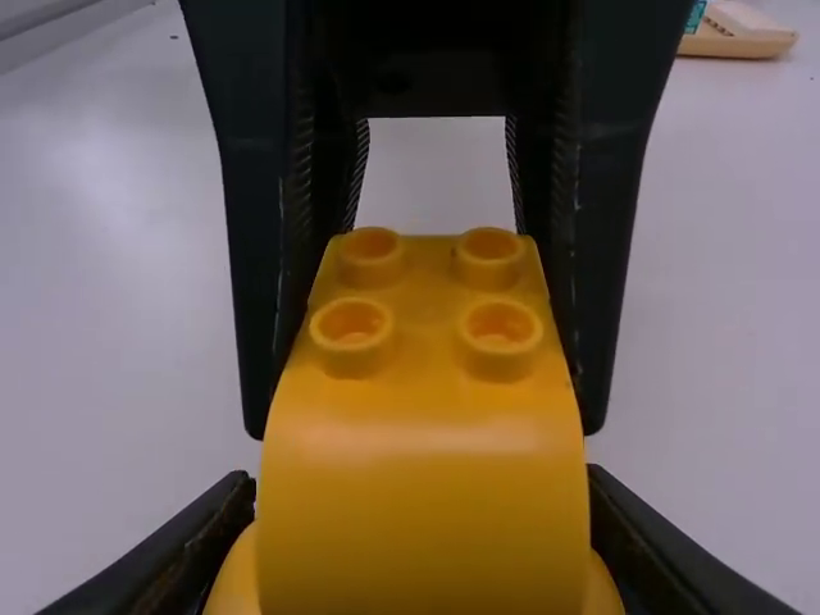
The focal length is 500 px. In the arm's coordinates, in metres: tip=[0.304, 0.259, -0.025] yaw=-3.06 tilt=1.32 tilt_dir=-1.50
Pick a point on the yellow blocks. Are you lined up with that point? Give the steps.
Yellow blocks: pixel (423, 437)
Where the gripper would land if lowered straight down: (415, 497)
Gap right in the picture ~ -0.001 m
Gap up in the picture ~ -0.017 m, after correcting for the viewing angle (in raw pixels, the point is above the landing spot)
Picture right, in the arm's axes = (cos(yaw), sin(yaw)) = (cos(-3.06), sin(-3.06)) = (-0.997, -0.082)
Picture up, in the arm's axes = (-sin(yaw), cos(yaw)) = (0.082, -0.997)
Move = gap right * picture right + gap up * picture up = -0.001 * (-0.997, -0.082) + (-0.017) * (0.082, -0.997) = (0.000, 0.017) m
Target = tip + move = (0.304, 0.259) + (0.000, 0.017) = (0.304, 0.276) m
Length of the move = sqrt(0.000**2 + 0.017**2) = 0.017 m
Lined up (within 0.02 m)? 0.017 < 0.02, so yes
